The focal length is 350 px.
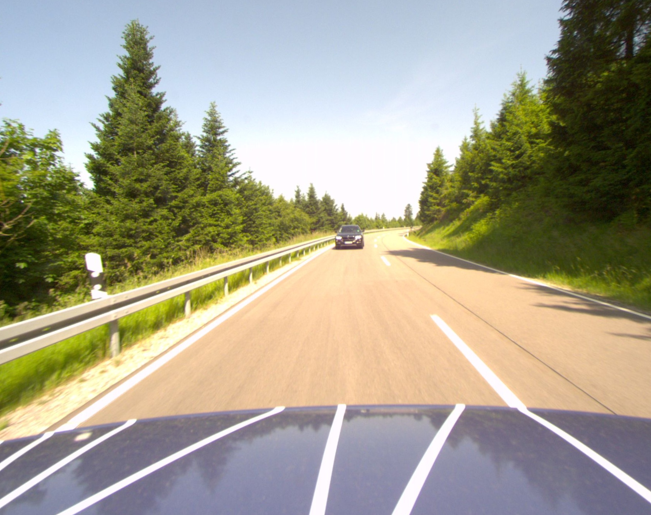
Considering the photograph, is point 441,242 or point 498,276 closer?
point 498,276

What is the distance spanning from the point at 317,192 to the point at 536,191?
49.9m

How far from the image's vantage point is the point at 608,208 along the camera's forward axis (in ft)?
40.7

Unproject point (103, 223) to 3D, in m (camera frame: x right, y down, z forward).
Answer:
(-9.95, -1.60, 16.24)

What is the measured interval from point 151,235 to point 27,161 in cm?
964

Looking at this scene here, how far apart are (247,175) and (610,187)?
2510 centimetres

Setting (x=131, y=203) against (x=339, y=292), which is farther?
(x=131, y=203)

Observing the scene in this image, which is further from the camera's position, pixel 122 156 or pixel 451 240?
pixel 451 240

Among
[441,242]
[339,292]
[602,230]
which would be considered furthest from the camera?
[441,242]

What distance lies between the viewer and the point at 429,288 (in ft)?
29.6

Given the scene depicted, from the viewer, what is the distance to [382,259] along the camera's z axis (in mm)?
17173

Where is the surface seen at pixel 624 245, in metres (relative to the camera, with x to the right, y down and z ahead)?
(9.20, -0.38, 10.32)

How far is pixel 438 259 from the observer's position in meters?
16.8

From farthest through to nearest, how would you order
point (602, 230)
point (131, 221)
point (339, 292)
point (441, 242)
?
point (441, 242)
point (131, 221)
point (602, 230)
point (339, 292)

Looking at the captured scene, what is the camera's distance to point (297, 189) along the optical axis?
201ft

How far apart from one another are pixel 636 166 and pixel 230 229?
20.7 metres

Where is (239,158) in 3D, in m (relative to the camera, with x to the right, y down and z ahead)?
(-7.24, -8.45, 29.50)

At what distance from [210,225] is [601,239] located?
814 inches

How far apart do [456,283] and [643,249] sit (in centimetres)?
521

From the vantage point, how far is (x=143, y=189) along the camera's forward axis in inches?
673

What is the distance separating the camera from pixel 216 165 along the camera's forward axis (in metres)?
23.3

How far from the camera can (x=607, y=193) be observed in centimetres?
1074

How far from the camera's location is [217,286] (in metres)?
8.89
